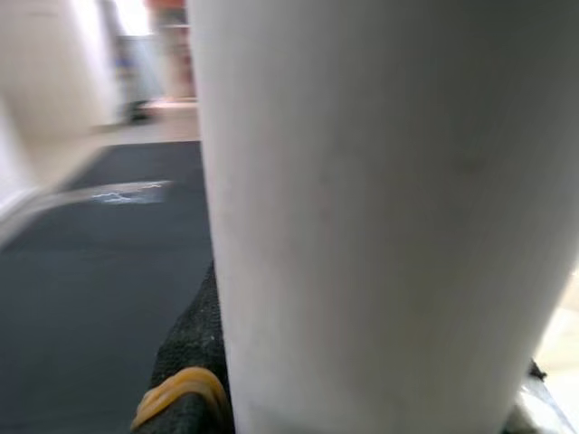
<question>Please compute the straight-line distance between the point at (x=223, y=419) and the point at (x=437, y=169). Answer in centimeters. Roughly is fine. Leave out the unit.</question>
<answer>6</answer>
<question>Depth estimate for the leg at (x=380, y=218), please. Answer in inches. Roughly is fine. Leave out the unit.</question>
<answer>2</answer>
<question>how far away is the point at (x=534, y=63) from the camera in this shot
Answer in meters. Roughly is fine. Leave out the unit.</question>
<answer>0.04</answer>
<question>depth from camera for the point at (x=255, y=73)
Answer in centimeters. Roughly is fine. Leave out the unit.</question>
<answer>5</answer>
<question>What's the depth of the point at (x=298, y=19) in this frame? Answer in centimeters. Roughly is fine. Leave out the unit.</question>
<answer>4</answer>
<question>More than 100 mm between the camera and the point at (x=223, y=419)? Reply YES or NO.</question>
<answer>NO</answer>
